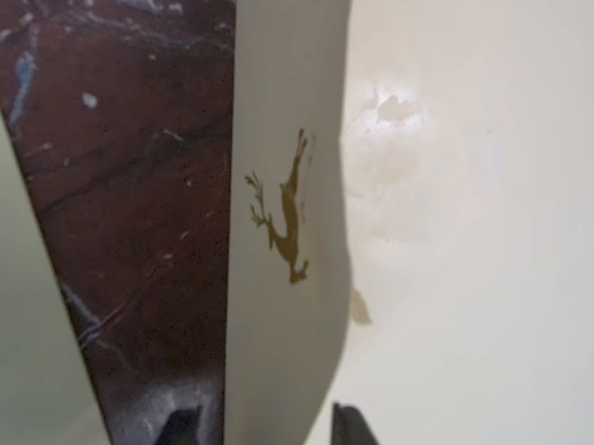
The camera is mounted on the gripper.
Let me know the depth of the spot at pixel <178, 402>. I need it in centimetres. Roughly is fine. 13 centimetres
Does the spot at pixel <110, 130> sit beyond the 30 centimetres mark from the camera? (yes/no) no
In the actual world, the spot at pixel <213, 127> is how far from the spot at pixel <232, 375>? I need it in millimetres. 54 millimetres
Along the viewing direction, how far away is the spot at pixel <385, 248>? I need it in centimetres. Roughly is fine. 13 centimetres
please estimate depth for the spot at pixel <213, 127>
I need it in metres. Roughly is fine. 0.11 metres
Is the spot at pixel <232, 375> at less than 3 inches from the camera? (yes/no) no
